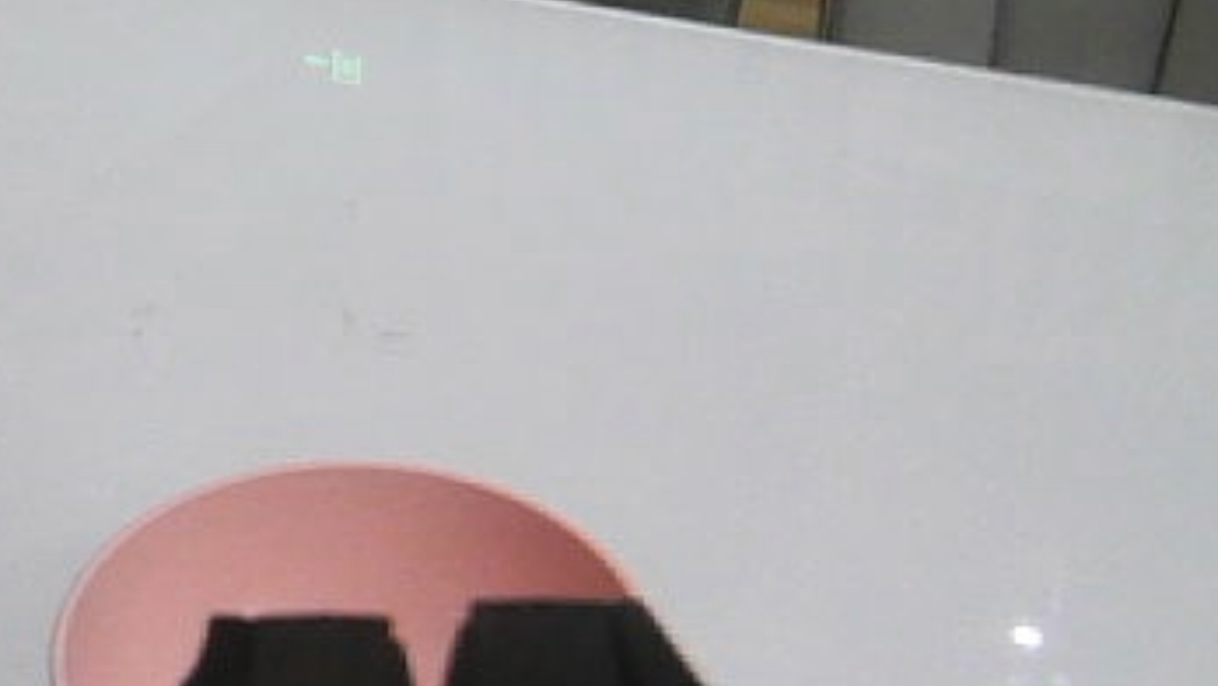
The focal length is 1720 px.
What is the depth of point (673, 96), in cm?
83.2
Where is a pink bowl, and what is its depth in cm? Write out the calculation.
Position in the image: (404, 544)
Edge pixels: (55, 677), (578, 533)
Apparent size = √((578 - 55)² + (677 - 533)²) = 542 px
True size ≈ 13.0 cm
Depth = focal length × true size / apparent size = 1720 × 13.0 / 542 = 41.3 cm
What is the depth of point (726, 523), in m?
0.526
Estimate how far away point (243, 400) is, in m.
0.576
